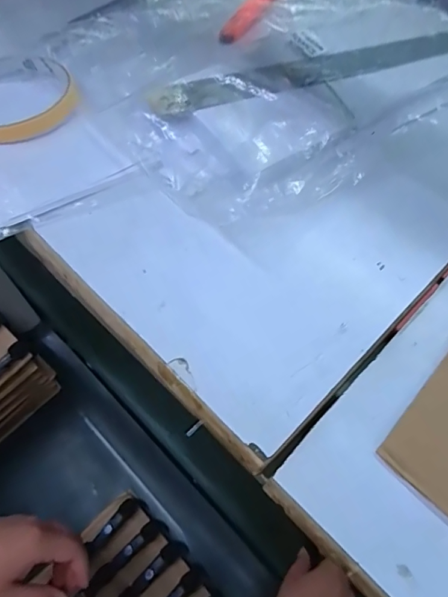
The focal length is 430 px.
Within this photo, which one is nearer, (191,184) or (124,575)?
(191,184)

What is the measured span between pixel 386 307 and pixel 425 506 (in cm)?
9.6

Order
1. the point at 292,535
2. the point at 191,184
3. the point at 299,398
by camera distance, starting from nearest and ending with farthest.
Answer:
1. the point at 299,398
2. the point at 191,184
3. the point at 292,535

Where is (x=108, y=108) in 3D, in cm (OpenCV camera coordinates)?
(-7.4, -12.2, 28.3)

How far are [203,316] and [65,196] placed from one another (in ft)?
0.370

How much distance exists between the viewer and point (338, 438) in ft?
0.628

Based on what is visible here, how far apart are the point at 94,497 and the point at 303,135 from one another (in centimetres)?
54.6

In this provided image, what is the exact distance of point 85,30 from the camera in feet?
1.118

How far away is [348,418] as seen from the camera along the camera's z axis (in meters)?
0.196

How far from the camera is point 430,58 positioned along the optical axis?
1.068 ft

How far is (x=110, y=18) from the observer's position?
0.345 m

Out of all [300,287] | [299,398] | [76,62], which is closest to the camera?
[299,398]

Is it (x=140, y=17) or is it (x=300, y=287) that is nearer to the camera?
(x=300, y=287)

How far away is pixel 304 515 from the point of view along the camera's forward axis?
175mm

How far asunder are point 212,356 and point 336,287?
7.6 centimetres

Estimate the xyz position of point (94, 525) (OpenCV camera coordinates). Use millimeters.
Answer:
(-163, 287, 547)

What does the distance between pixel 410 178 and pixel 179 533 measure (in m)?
0.526

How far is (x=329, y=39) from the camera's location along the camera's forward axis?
32.7cm

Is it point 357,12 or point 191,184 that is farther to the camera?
point 357,12

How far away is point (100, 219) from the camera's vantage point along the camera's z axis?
251 millimetres

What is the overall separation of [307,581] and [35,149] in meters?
0.459

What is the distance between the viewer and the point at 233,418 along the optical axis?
0.190m

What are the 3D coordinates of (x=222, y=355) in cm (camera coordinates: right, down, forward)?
(0.0, 2.8, 20.9)
